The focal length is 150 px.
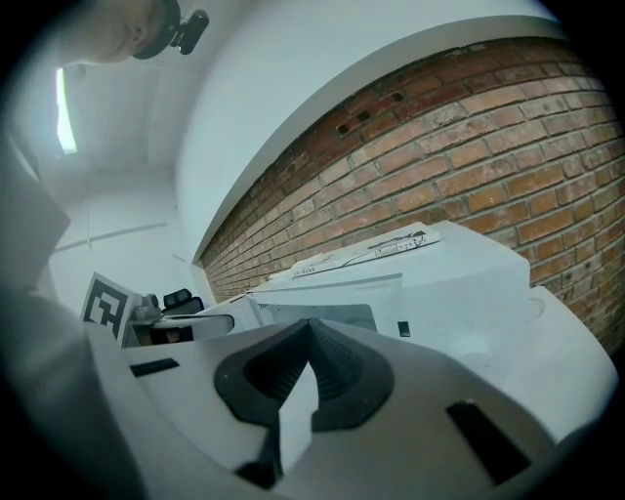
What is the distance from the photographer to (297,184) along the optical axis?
0.547 m

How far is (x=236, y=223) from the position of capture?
909 millimetres

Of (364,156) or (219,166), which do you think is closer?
(364,156)

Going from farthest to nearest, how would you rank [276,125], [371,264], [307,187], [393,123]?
[307,187] → [276,125] → [393,123] → [371,264]

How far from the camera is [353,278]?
0.163 m

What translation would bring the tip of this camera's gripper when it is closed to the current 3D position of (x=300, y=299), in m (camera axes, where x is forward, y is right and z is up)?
(0.119, -0.012, -0.027)

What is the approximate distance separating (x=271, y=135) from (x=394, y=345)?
0.553 m

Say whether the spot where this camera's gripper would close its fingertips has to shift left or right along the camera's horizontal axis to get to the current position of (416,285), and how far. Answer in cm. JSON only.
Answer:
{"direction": "right", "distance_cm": 8.4}

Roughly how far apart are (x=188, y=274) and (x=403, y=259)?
241.3 centimetres

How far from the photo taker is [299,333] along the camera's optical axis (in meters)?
0.094

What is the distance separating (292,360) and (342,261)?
0.162 m

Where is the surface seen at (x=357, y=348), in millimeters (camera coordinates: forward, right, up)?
(65, 23, -51)

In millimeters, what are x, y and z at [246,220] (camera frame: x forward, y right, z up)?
(824, -391, 169)

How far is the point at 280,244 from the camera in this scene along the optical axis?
682 millimetres

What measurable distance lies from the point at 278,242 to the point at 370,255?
55.2cm

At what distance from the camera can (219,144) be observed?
589 mm

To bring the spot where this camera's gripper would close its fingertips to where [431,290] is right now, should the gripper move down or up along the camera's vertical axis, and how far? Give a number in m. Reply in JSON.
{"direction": "up", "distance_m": 0.023}

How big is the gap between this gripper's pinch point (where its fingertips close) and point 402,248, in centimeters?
14.6

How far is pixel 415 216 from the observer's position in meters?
0.343

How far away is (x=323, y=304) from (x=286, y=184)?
53.0 centimetres

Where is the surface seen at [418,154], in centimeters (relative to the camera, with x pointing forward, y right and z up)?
(29.7, 27.6, 24.5)

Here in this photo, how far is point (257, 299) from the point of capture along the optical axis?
1.051 ft

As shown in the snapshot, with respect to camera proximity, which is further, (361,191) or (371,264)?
(361,191)

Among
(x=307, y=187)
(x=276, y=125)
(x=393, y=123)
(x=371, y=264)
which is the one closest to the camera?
(x=371, y=264)

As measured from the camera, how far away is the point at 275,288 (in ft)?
0.861

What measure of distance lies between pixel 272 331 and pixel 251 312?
287mm

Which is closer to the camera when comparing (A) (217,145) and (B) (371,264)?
(B) (371,264)
